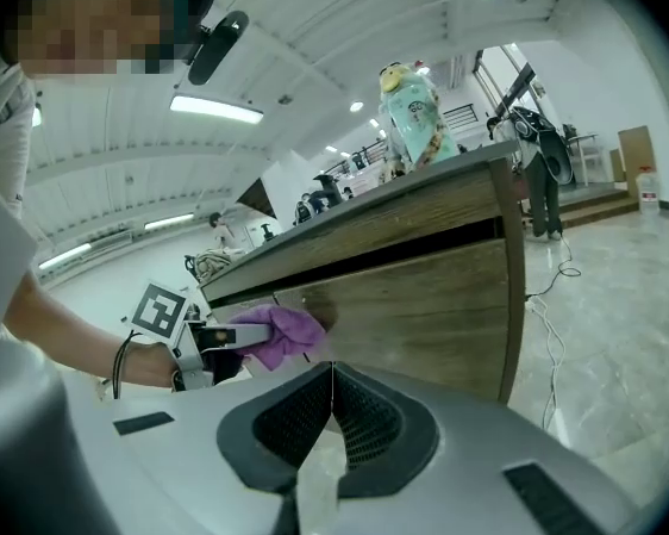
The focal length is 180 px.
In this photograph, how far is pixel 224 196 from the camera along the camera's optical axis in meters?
4.007

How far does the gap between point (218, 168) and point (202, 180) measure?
1.509 ft

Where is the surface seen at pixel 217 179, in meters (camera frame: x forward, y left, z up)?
(3.326, 2.561, 1.961)

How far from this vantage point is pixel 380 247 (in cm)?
20.6

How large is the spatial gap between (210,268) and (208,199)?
450.6cm

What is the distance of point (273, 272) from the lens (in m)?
0.311

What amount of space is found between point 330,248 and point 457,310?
17.8 centimetres

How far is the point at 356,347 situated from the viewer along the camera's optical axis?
288 millimetres

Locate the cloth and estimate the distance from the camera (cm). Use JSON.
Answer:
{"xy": [276, 330], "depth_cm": 26.6}

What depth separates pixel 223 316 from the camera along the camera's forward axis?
51.2 centimetres

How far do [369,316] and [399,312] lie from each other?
0.045 metres

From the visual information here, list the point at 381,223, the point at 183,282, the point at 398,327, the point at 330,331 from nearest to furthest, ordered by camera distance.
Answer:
the point at 381,223 → the point at 398,327 → the point at 330,331 → the point at 183,282

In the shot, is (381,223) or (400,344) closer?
(381,223)

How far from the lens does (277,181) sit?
3.565 metres

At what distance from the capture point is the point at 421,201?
16.8cm

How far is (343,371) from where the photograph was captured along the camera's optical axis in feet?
0.310

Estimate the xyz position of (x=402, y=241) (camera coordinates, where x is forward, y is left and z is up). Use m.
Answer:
(0.192, -0.076, 0.029)

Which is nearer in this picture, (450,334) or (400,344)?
(450,334)
